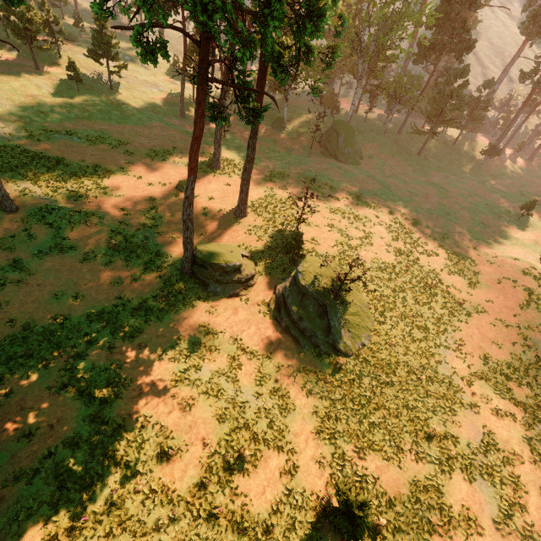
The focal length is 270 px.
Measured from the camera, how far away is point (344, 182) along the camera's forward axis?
38.8m

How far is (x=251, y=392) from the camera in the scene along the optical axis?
15359mm

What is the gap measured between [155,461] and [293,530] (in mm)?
6523

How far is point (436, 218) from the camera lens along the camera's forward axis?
36594mm

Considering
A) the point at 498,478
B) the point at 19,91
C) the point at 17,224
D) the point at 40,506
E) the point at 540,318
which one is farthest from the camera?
the point at 19,91

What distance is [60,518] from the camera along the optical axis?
963 centimetres

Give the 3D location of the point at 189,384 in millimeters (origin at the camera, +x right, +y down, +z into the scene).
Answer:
(-4344, 6118, 14555)

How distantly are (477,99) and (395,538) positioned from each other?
65.0 m

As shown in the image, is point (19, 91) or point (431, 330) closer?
point (431, 330)

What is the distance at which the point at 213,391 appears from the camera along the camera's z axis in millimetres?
14547

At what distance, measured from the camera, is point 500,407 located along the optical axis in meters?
17.1

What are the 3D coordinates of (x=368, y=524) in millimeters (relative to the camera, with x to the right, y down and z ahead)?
(3533, 9193, 9789)

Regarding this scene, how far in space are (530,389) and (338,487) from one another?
54.0 ft

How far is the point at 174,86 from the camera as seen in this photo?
5078 cm

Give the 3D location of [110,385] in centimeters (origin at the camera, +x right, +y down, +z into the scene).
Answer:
(-814, 586, 1374)

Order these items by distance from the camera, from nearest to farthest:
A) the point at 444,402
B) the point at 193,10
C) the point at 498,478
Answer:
the point at 193,10 < the point at 498,478 < the point at 444,402

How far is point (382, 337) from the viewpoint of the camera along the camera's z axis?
1984 centimetres

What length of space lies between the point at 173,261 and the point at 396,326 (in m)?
18.2

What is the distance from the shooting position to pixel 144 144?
32500mm

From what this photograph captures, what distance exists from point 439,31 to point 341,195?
102ft

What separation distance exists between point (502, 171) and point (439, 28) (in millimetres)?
29149

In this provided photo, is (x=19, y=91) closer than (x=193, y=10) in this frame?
No

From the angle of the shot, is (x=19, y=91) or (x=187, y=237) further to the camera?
(x=19, y=91)
